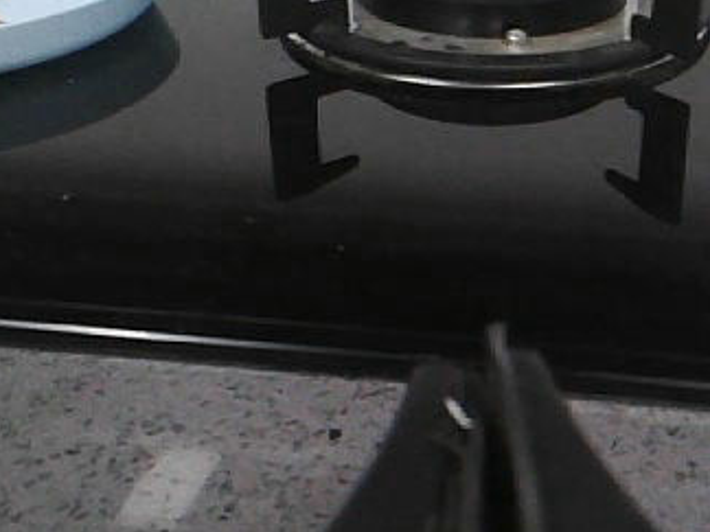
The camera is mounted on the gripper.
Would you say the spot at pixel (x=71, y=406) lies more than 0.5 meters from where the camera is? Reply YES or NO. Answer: NO.
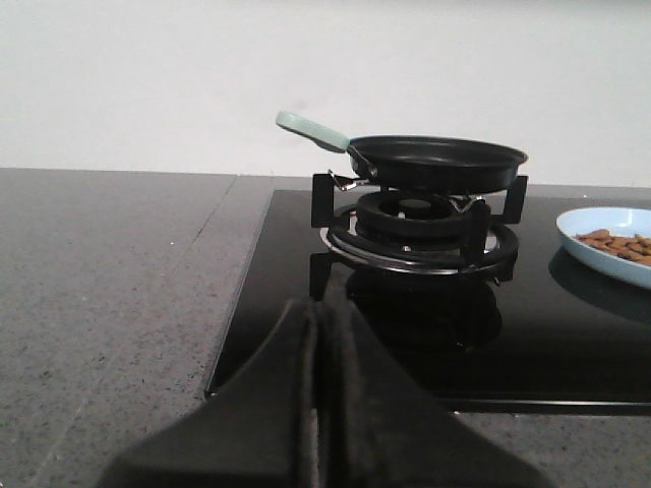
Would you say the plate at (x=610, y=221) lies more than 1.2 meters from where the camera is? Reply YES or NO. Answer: NO.
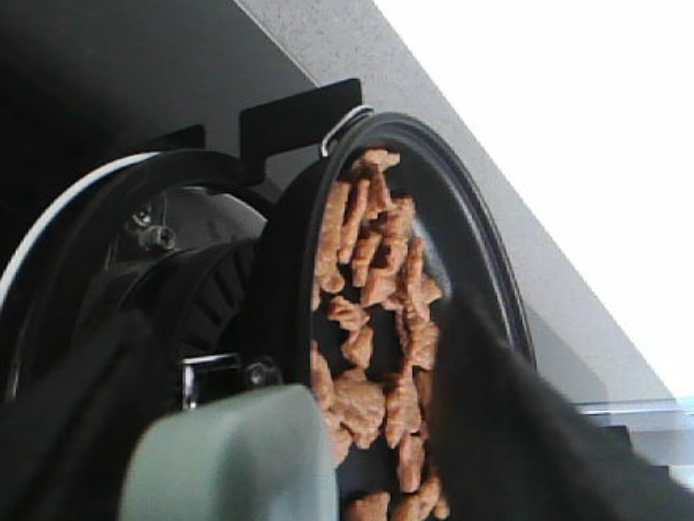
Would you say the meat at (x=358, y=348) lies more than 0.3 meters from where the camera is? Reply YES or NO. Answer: NO.
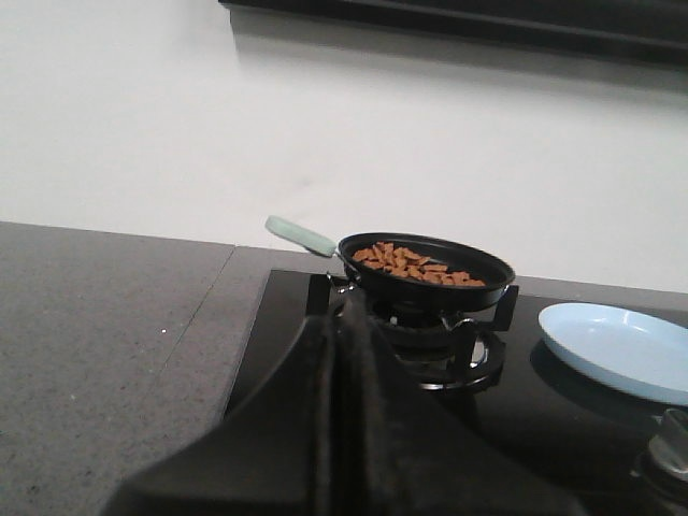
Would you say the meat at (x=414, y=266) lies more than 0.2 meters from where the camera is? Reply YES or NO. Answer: YES.
